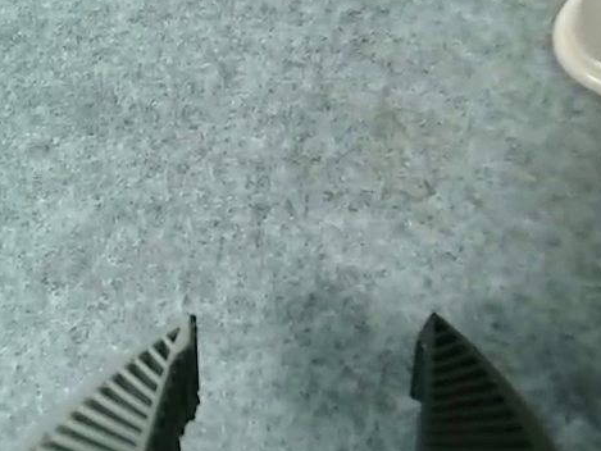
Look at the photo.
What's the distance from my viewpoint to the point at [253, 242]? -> about 161 mm
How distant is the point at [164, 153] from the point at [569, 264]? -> about 113 mm
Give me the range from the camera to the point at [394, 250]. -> about 155 mm
